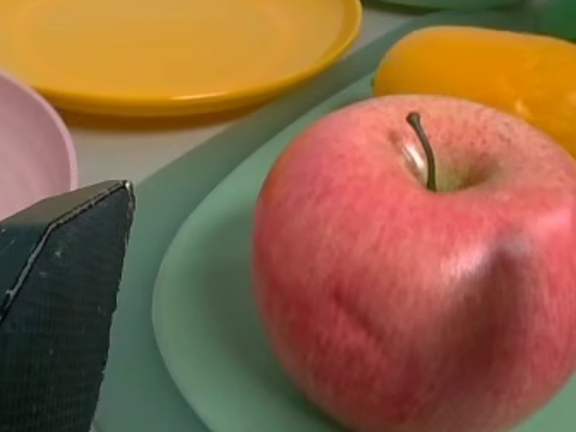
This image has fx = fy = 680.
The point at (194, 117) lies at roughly 25.4 cm from the camera.
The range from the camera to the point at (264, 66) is 28.5 cm.
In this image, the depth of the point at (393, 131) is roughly 14.2 cm.
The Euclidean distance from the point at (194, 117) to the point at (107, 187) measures 16.2 cm.
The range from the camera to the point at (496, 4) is 35.2 cm.
